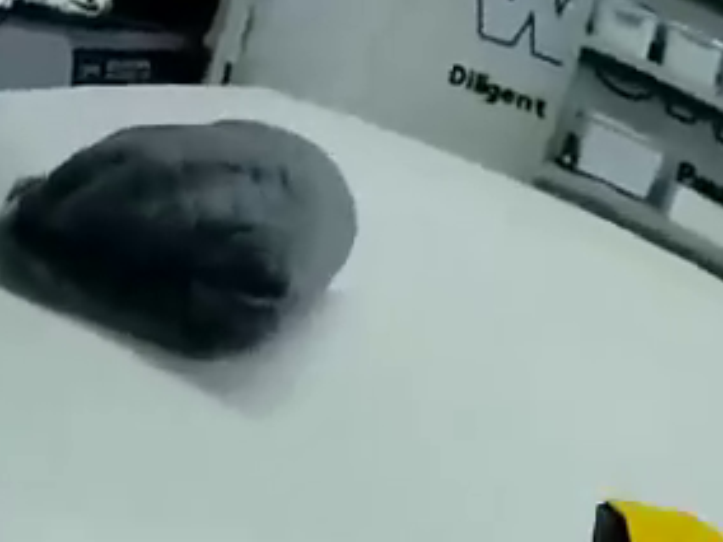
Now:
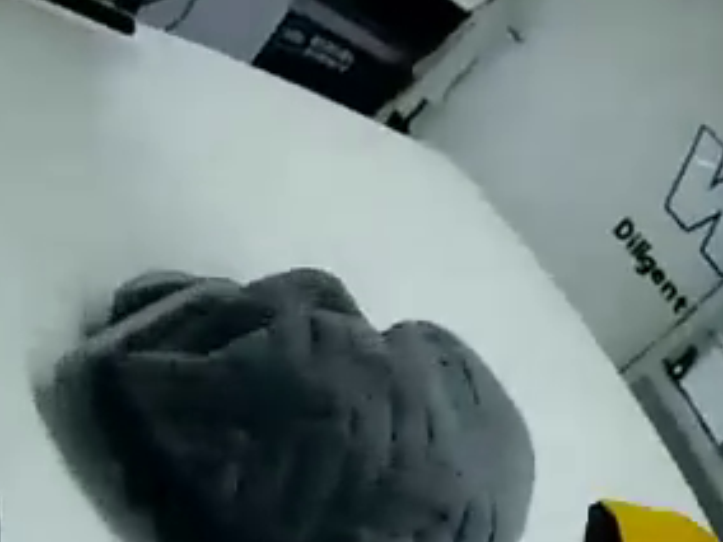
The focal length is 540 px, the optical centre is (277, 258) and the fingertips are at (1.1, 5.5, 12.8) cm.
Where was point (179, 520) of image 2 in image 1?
[90, 266]
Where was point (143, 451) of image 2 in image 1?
[52, 238]
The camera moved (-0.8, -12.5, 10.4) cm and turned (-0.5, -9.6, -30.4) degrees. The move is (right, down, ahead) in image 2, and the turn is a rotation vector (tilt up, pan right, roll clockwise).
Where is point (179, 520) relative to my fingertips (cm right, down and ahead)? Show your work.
Match in image 1: (90, 266)
Lens distortion: too large to triangulate
Depth by eye ≈ 16.7 cm
Right of the camera ≈ -3.4 cm
Down from the camera ≈ 9.0 cm
From the fingertips = (right, down, depth) − fingertips = (-3.4, 9.0, 16.7) − (1.1, 5.5, 12.8) = (-4.5, 3.5, 3.9) cm
Between the fingers? no
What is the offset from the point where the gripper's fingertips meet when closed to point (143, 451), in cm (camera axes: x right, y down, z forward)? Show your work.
Match in image 1: (52, 238)
Lens distortion: too large to triangulate
Depth by eye ≈ 17.4 cm
Right of the camera ≈ -4.6 cm
Down from the camera ≈ 6.7 cm
From the fingertips = (right, down, depth) − fingertips = (-4.6, 6.7, 17.4) − (1.1, 5.5, 12.8) = (-5.7, 1.2, 4.6) cm
Between the fingers? no
